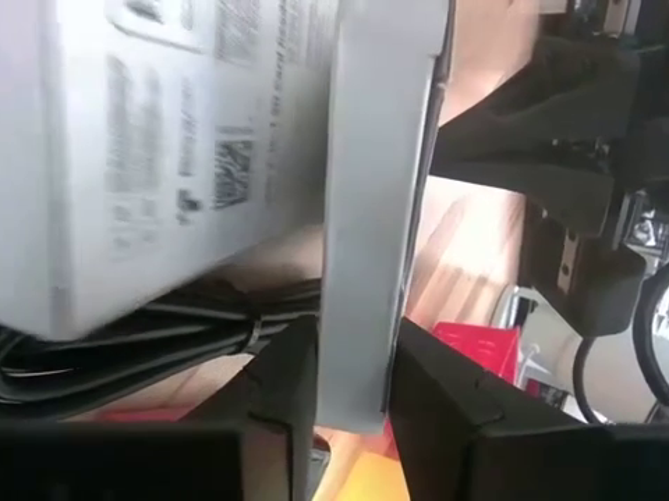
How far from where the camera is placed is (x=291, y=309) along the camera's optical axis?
0.471ft

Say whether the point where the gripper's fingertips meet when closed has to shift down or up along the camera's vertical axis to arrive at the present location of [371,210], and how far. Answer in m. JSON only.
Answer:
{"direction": "up", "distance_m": 0.026}

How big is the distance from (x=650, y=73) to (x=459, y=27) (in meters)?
0.112

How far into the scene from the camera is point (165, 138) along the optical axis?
0.212 feet

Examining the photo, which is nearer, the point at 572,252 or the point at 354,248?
the point at 354,248

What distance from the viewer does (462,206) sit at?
13.23 inches

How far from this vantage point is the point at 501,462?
0.053 meters

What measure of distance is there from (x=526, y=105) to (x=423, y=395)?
152 millimetres

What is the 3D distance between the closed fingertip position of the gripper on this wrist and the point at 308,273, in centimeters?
7.5

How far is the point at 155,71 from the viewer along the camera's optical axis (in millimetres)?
60

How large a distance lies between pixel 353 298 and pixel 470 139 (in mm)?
121

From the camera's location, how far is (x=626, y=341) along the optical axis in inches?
18.70

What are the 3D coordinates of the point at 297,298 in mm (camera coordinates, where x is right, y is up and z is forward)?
(-12, -16, 149)

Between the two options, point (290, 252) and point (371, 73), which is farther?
point (290, 252)

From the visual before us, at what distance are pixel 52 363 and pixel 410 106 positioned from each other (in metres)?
0.081

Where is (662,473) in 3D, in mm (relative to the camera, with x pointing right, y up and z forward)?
(26, -18, 37)

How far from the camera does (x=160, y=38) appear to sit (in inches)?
2.36

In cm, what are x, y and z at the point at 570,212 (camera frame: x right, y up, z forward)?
(9.5, 1.5, 18.8)

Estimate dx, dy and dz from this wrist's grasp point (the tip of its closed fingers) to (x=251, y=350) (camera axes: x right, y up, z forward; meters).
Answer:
(-0.028, -0.011, 0.024)

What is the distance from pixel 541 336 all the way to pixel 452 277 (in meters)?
0.247

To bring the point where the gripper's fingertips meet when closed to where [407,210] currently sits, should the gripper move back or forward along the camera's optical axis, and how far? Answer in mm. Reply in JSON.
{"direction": "back", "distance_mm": 35}

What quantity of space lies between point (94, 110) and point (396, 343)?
0.065m

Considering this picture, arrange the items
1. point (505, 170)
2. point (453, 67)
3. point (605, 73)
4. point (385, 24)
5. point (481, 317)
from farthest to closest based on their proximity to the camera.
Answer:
1. point (481, 317)
2. point (453, 67)
3. point (505, 170)
4. point (605, 73)
5. point (385, 24)

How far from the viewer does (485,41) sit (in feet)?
0.945

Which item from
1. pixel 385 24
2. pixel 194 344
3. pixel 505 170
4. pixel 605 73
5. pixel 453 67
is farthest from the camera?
pixel 453 67

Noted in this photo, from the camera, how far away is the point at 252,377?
0.232ft

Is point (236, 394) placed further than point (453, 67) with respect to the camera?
No
